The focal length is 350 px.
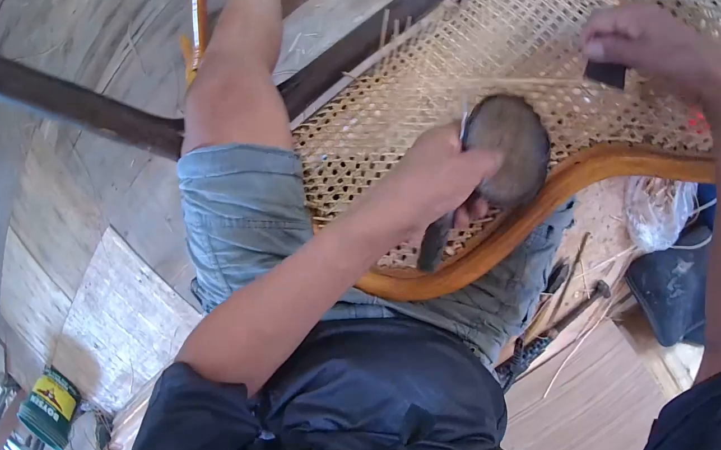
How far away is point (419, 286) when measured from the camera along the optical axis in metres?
0.34

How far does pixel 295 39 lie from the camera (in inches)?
23.27

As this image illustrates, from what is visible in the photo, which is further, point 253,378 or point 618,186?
point 618,186

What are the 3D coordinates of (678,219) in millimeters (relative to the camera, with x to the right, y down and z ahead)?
(512, -19, 380)

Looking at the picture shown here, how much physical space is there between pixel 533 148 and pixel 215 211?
31.5cm

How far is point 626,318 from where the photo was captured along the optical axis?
21.04 inches

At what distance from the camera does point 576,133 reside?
293 millimetres

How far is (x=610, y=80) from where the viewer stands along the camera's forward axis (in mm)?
201

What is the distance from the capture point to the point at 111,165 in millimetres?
691

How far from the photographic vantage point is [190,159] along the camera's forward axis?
331 mm

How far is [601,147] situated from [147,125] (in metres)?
0.49

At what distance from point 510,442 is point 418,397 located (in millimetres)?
452

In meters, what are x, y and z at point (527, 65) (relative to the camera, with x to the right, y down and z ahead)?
(0.170, -0.173, 0.304)

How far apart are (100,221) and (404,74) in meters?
0.85

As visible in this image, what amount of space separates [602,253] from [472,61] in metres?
0.39

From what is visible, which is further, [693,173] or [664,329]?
[664,329]

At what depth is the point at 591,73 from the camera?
20.6 cm

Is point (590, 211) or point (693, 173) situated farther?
point (590, 211)

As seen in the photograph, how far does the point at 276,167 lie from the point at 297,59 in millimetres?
375

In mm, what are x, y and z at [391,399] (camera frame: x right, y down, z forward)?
(22, 139, 249)

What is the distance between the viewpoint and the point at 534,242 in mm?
332
